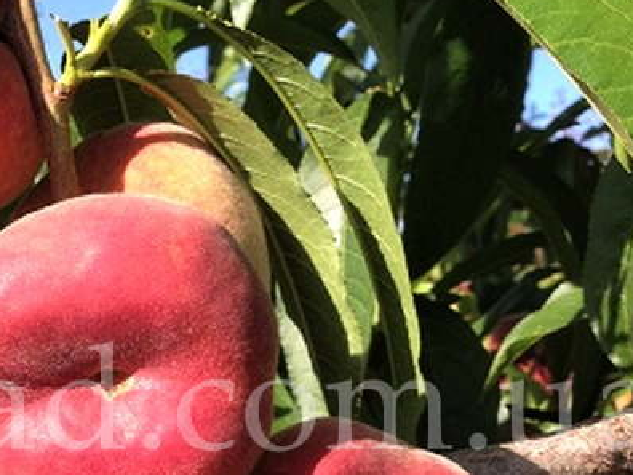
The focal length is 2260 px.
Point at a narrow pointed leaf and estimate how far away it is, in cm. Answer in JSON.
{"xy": [354, 197], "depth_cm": 44.2}
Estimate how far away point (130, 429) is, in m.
0.360
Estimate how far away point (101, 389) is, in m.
0.369
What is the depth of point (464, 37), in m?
0.584
